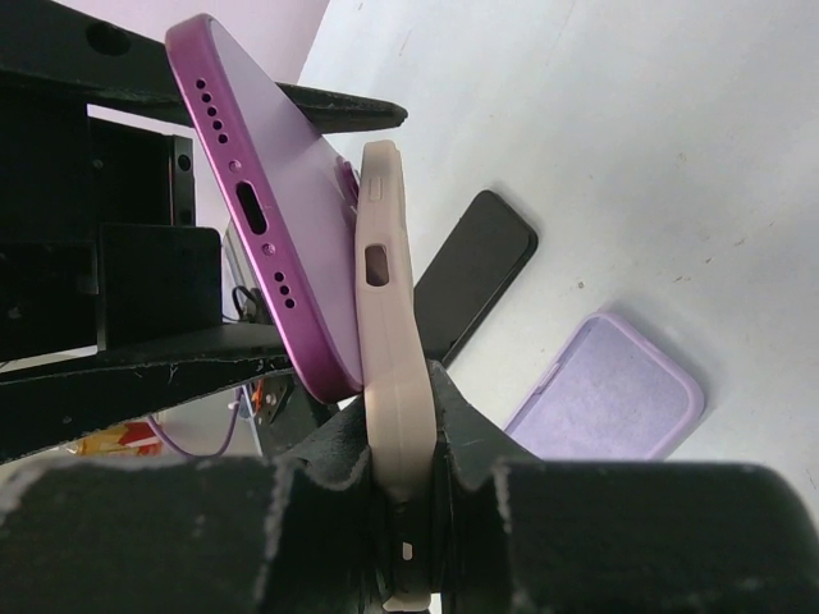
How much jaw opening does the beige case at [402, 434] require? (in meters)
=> My estimate is 0.010 m.
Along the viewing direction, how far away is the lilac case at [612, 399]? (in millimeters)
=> Estimated at 270 mm.
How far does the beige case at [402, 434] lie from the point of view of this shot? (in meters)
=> I'd estimate 0.084 m.
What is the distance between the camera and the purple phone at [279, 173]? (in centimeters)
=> Roughly 8.9 cm from the viewpoint.
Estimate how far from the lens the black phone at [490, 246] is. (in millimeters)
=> About 351 mm from the camera.
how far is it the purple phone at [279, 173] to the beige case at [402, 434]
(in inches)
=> I'd say 2.0 in.
